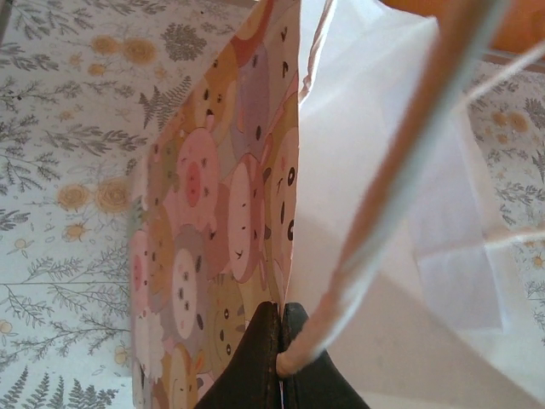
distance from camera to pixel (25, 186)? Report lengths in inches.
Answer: Roughly 13.4 in.
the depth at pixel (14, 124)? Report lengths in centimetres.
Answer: Roughly 35.4 cm.
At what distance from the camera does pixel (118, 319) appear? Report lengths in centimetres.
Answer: Roughly 32.5 cm.
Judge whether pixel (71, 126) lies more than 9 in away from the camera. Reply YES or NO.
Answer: YES.
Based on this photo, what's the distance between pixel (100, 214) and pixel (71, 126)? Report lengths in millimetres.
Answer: Roughly 108 mm.
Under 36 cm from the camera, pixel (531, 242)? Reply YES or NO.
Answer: NO.
